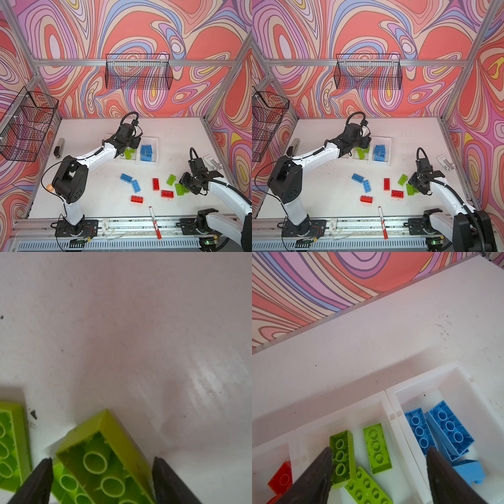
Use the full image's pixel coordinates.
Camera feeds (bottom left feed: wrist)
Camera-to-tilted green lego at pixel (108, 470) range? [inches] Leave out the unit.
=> 3.6
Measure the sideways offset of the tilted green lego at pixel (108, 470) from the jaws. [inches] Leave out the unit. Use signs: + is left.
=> -0.2
